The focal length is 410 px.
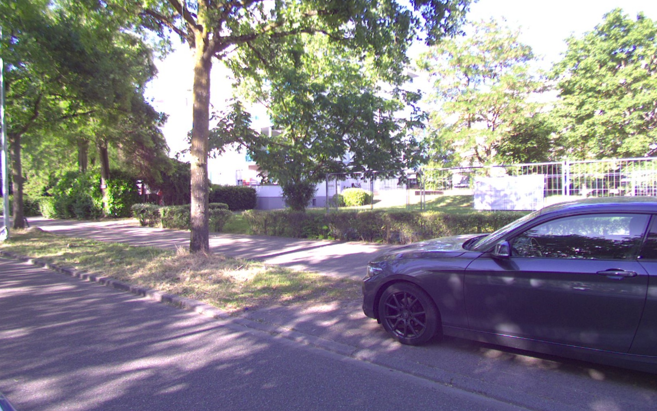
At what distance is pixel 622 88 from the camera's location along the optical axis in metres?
21.5

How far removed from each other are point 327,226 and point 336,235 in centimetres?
40

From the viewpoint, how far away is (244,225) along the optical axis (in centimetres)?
1838

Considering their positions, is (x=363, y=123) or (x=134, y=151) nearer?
(x=363, y=123)

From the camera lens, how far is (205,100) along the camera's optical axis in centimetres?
829

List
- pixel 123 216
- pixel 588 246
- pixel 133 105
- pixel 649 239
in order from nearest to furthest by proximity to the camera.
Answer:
pixel 649 239, pixel 588 246, pixel 133 105, pixel 123 216

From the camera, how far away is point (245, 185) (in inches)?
1296

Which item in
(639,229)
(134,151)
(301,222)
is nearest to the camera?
(639,229)

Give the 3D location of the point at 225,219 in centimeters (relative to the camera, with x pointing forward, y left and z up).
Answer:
(1632, 414, -54)

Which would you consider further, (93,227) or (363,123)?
(93,227)

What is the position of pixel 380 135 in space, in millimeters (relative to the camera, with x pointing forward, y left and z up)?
(15428, -1965, 2573)

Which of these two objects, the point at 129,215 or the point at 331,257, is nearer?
the point at 331,257

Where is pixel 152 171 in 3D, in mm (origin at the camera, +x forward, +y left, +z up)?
(23570, 10285, 1955)

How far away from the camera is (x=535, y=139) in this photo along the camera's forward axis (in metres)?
25.3

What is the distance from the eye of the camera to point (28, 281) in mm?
7875

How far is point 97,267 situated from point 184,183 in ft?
57.3

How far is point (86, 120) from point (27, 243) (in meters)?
6.88

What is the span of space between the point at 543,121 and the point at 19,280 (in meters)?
25.0

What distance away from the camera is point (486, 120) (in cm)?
2778

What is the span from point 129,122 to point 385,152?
1525 cm

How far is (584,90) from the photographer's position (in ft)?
73.6

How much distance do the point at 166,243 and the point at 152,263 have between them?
4.89m

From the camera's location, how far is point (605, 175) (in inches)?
798
